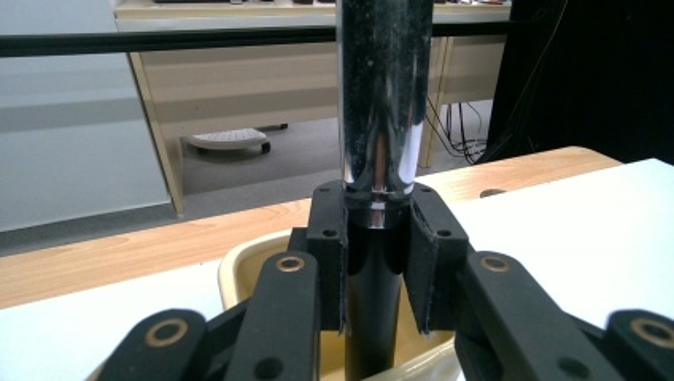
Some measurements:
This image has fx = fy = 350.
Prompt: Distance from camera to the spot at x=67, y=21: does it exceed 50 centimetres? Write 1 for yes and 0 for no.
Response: 1

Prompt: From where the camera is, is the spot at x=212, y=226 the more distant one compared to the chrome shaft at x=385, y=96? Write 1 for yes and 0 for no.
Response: 1

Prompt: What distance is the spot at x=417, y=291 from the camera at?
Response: 8.7 centimetres

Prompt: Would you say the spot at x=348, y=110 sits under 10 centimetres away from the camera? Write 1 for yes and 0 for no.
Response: 1

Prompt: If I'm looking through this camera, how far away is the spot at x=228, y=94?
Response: 125.3 centimetres

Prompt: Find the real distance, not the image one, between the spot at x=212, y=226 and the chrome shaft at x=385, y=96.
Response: 33.1 centimetres

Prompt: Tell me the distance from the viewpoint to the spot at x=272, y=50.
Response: 122.1 centimetres

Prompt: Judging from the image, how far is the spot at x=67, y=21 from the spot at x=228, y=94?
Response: 47.8 centimetres

